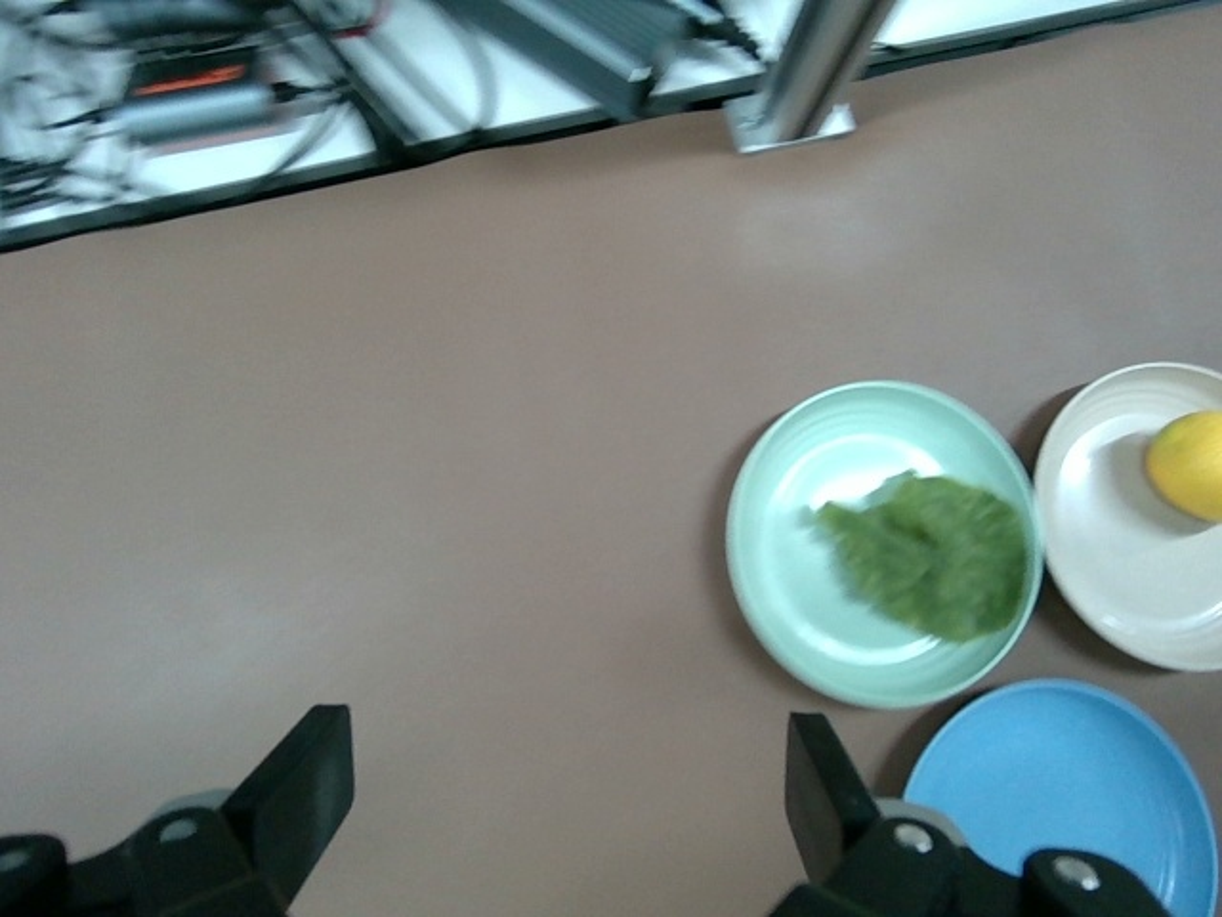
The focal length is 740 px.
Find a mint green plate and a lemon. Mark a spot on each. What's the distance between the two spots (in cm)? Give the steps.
Mint green plate: pixel (854, 434), depth ≈ 47.9 cm
Lemon: pixel (1186, 449), depth ≈ 45.0 cm
Gap in the image plane ≈ 19.6 cm
Depth gap = 47.9 - 45.0 = 2.9 cm
Total distance = sqrt(gap in the image plane^2 + depth gap^2) = sqrt(19.6^2 + 2.9^2) = 19.8 cm
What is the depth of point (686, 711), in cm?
45.1
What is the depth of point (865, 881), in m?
0.095
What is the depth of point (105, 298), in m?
0.466
